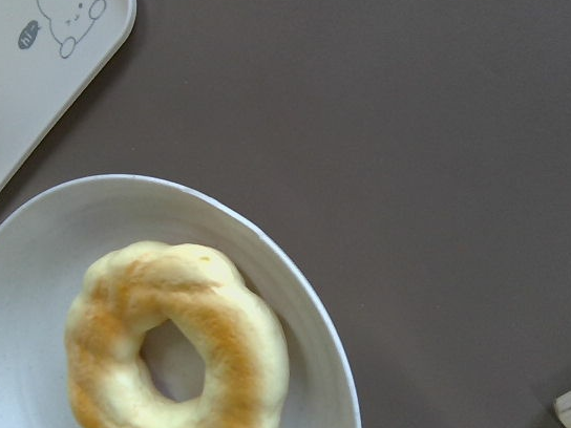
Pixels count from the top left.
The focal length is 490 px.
Q1. which is nearer, the surface at (57, 297) or the surface at (568, 37)
Tell me briefly.
A1. The surface at (57, 297) is in front.

Q2. which is nearer, the surface at (379, 217) or the surface at (163, 155)
Tell me briefly.
A2. The surface at (379, 217) is in front.

Q3. which is nearer, the surface at (525, 56) or the surface at (355, 274)
Tell me briefly.
A3. The surface at (525, 56) is in front.

Q4. Where along the depth axis is the surface at (471, 266), counting from the camera, in millimeters? Tell me briefly.
A4. That's 293 millimeters.

Q5. What's the spatial distance between the surface at (568, 37) and the surface at (471, 266), in millimeters? Tell me briefly.
A5. It's about 136 millimeters.

Q6. How far off is the surface at (379, 217) from the surface at (355, 274), in millimeters? Tell me briefly.
A6. Looks like 41 millimeters.

